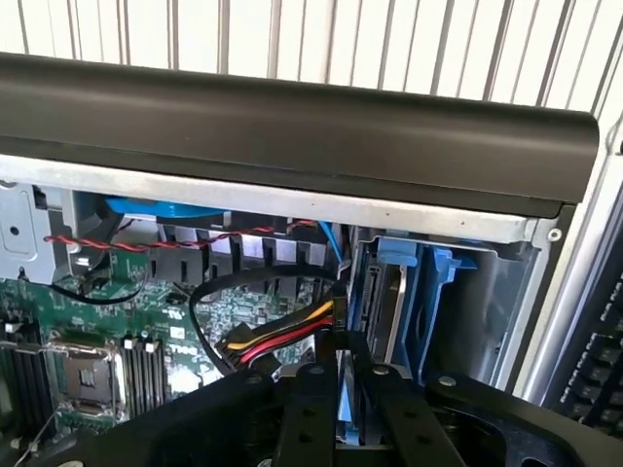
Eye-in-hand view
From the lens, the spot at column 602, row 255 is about 0.32 m away.
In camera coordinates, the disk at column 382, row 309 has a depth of 0.18 m.
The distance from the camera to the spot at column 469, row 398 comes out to 0.09 m.
